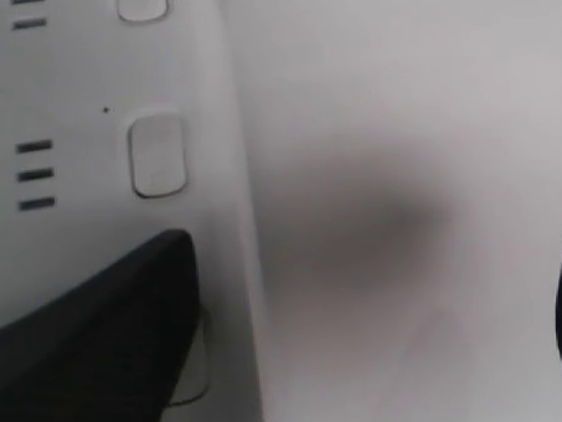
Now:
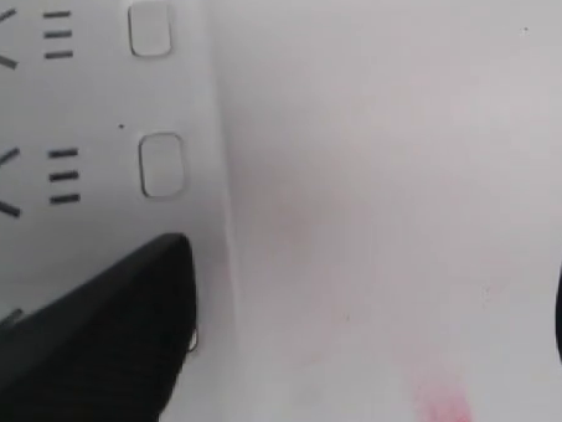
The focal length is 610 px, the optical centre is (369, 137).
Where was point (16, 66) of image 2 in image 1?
out of view
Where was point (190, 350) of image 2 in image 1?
on the gripper
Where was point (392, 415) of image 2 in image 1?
out of view
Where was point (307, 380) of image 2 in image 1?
out of view
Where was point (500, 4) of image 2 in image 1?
out of view
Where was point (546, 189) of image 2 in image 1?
out of view
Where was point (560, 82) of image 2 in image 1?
out of view
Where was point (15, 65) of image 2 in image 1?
out of view
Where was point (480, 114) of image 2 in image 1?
out of view
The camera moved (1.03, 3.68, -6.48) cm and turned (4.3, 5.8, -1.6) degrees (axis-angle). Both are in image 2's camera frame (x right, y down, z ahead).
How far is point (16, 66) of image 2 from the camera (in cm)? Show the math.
Same point in image 1: out of view, so can't triangulate
Depth ≈ 17.3 cm
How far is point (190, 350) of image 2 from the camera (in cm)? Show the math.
Same point in image 1: it moves with the camera, so can't triangulate
Depth ≈ 10.3 cm
